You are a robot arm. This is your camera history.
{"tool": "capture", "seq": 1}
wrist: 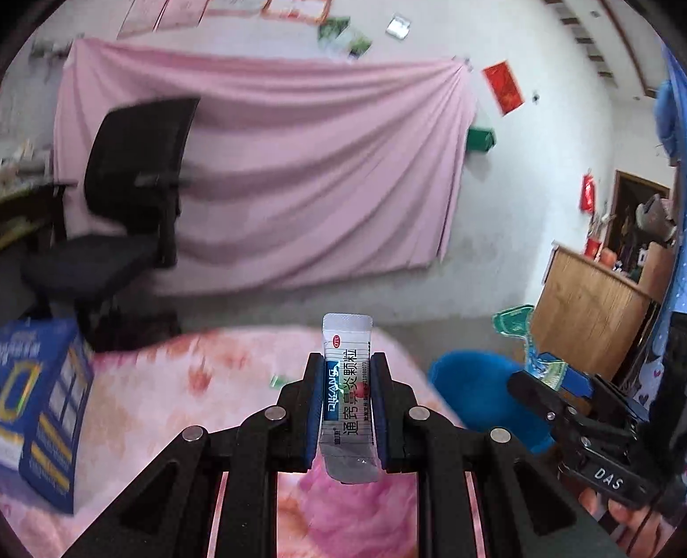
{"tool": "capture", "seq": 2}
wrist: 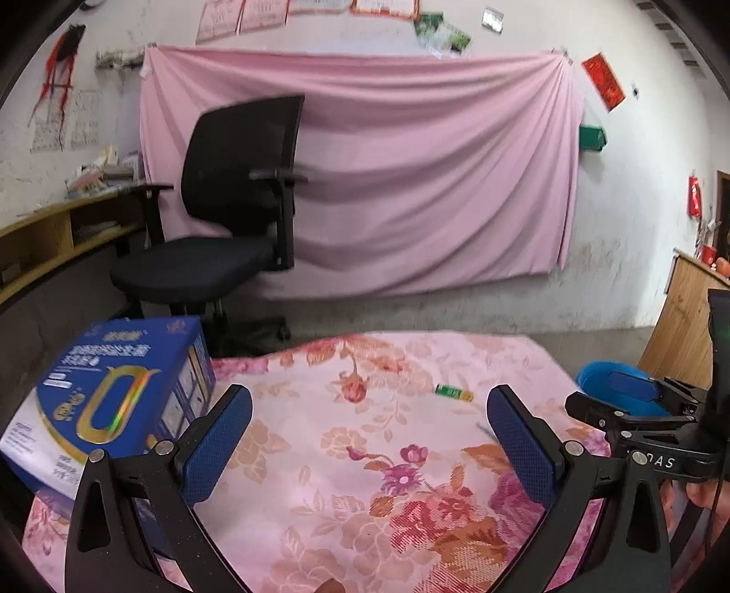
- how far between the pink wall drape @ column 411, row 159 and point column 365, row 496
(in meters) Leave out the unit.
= 1.013
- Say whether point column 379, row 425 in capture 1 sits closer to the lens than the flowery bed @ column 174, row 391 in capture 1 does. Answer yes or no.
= Yes.
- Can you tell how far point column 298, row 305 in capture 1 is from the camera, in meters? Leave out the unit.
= 1.280
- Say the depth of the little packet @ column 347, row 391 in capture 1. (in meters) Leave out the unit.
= 0.102
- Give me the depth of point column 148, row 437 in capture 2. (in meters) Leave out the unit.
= 0.106
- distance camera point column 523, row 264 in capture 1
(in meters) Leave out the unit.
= 1.802
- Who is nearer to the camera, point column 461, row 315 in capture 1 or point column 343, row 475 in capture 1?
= point column 343, row 475 in capture 1
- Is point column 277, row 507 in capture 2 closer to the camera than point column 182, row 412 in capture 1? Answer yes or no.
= Yes.
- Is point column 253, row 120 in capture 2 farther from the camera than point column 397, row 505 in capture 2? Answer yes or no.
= Yes.
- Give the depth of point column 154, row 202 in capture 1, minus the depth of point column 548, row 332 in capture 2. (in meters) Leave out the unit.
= -0.683
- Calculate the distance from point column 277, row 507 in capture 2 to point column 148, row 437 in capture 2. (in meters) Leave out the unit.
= 0.092
